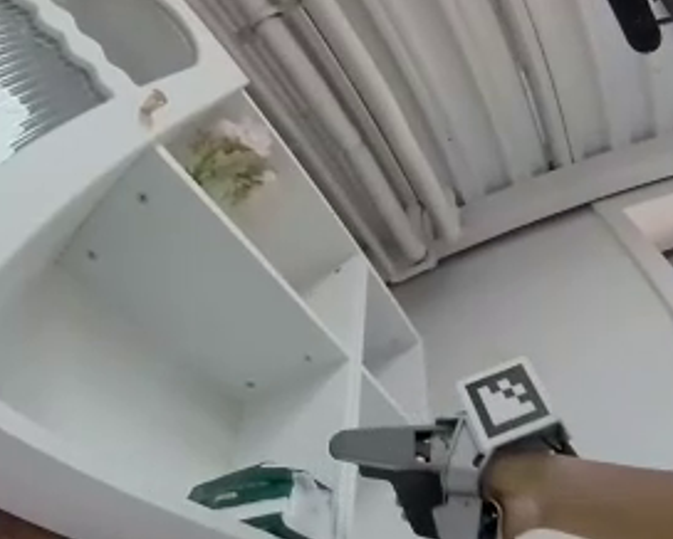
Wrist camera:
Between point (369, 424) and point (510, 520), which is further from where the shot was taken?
Point (369, 424)
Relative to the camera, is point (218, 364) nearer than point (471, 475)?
No
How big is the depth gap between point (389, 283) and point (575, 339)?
Roughly 90.6 centimetres
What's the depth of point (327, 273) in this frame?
Roughly 89.1 centimetres
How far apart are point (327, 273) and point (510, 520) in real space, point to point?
Roughly 72.1 centimetres
